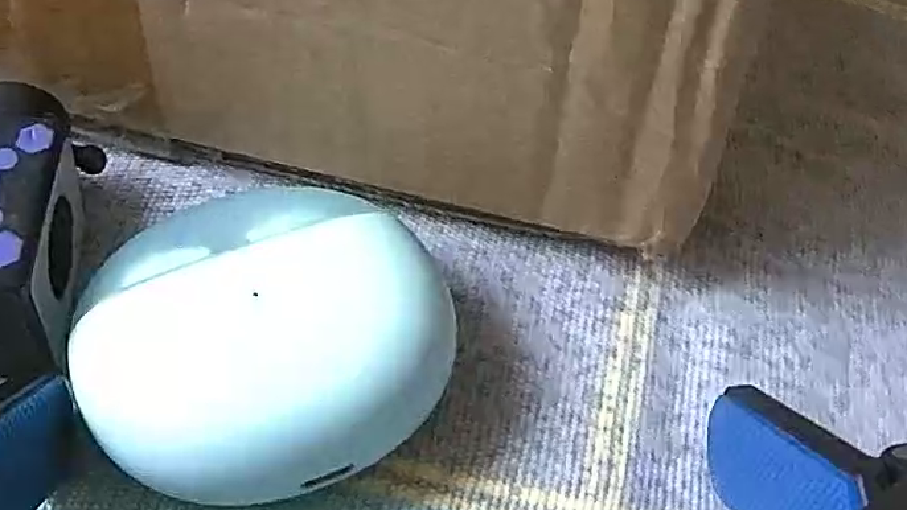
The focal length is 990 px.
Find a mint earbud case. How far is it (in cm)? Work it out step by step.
Location: (262, 345)
Endpoints: (76, 408), (446, 285)
Span in the image = √((446 - 76)² + (408 - 285)²) = 390 px
True span ≈ 5.8 cm
Distance = focal length × true span / span in the image = 990 × 5.8 / 390 = 14.7 cm
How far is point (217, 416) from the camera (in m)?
0.129
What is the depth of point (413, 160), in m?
0.167
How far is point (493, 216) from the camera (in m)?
0.174
